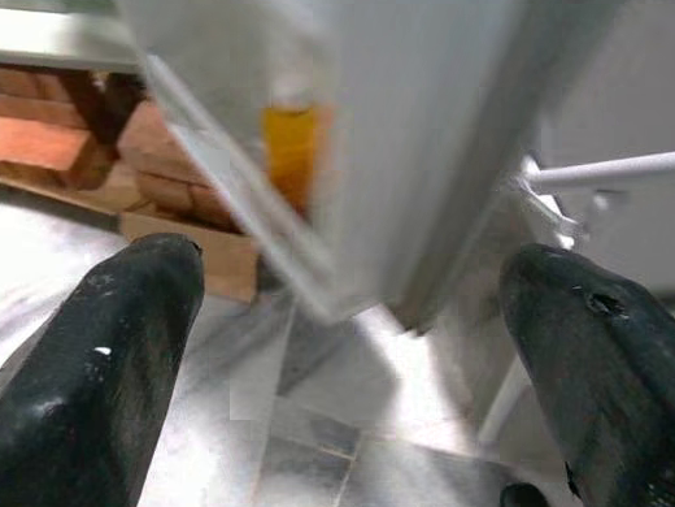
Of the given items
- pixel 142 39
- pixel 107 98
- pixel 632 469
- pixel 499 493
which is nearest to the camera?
pixel 632 469

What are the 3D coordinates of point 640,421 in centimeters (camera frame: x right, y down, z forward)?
(3.6, 2.0, 6.4)

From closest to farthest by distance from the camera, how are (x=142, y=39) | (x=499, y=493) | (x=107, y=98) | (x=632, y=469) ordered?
(x=632, y=469), (x=142, y=39), (x=499, y=493), (x=107, y=98)

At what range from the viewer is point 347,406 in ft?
2.56

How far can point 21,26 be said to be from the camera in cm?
79.8

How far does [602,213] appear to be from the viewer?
373 mm

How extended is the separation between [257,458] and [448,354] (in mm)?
323

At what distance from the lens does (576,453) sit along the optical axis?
78 mm

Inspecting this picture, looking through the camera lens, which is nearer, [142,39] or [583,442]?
[583,442]

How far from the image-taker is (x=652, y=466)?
0.06 metres

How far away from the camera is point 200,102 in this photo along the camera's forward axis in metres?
0.55

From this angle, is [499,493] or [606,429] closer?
[606,429]

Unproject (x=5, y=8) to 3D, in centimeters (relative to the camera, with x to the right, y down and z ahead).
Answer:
(-54.4, -40.1, 81.0)

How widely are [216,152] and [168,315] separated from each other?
1.765 ft

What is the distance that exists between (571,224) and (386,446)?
0.47 meters

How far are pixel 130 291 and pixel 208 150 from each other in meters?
0.56

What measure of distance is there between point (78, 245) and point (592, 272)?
937 mm

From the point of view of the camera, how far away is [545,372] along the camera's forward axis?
0.288ft

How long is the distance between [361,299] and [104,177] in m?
0.66

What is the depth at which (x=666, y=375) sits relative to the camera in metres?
0.06

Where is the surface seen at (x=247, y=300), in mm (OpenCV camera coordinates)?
(-147, 76, 841)

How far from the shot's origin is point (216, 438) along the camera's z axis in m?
0.76

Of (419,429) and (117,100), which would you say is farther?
(117,100)
